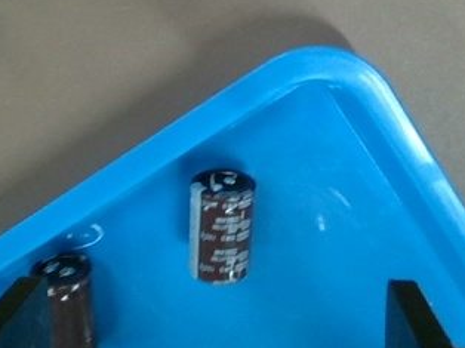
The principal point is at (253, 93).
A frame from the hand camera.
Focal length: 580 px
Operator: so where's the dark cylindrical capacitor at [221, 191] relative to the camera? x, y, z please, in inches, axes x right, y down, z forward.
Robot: -0.6, 1.7, 10.0
